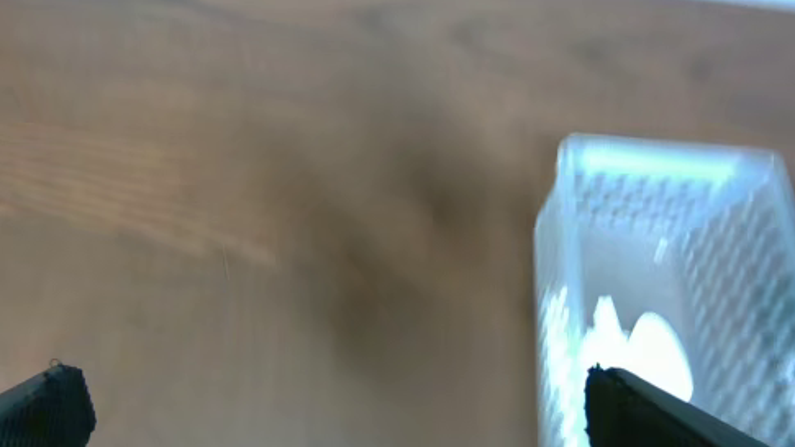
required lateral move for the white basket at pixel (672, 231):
Right
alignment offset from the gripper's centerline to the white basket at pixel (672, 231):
244 mm right, 109 mm down
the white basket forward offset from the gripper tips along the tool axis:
262 mm
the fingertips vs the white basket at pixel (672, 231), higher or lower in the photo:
Lower
